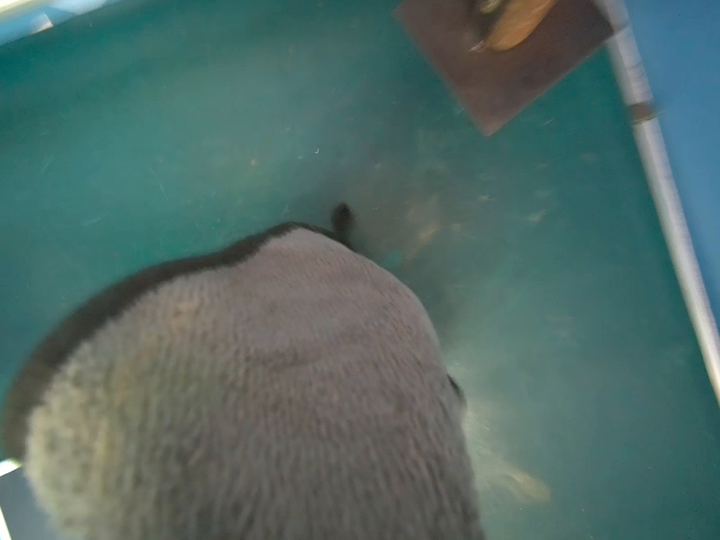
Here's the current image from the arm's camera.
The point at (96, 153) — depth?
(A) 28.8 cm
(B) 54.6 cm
A

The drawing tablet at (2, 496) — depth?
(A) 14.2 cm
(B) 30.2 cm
B

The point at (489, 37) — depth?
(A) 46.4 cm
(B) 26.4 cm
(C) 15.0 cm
B

